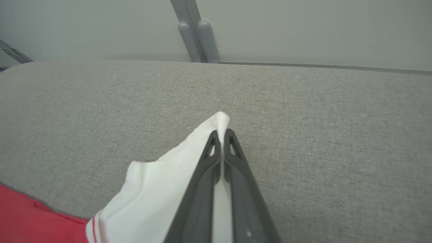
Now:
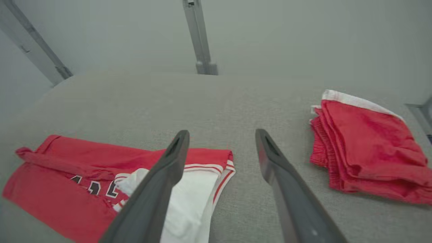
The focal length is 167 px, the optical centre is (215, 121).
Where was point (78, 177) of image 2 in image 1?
out of view
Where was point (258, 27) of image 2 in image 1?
out of view
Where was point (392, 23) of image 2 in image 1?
out of view
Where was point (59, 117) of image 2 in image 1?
out of view
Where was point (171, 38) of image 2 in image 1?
out of view
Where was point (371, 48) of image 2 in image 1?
out of view
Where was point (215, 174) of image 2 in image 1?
out of view
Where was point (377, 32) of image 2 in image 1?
out of view
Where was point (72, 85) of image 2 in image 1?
out of view
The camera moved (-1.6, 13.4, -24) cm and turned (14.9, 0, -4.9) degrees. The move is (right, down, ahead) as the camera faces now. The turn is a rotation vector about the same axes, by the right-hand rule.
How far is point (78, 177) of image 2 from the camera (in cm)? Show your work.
In image 1: out of view, so can't triangulate
Depth ≈ 30.6 cm
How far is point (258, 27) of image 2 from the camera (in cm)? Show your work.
In image 1: out of view, so can't triangulate
Depth ≈ 63.7 cm
